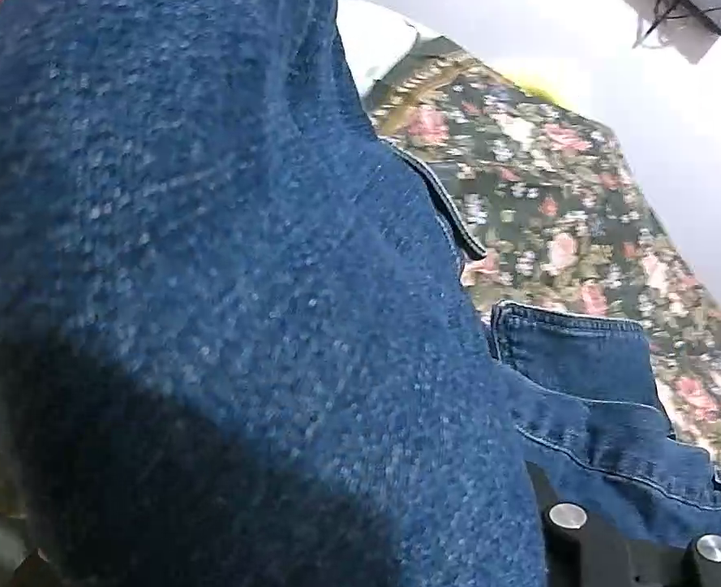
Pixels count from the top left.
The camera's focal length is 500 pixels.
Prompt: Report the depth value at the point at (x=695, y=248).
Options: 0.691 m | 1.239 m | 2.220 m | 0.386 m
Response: 1.239 m

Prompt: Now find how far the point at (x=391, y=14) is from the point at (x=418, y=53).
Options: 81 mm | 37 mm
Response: 81 mm

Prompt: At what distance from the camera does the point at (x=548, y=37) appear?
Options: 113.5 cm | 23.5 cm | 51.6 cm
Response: 113.5 cm

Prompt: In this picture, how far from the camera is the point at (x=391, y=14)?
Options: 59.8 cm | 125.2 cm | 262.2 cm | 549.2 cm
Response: 59.8 cm

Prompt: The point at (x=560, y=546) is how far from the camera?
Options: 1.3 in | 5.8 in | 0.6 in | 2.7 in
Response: 2.7 in

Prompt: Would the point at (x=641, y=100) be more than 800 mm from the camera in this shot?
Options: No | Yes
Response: Yes

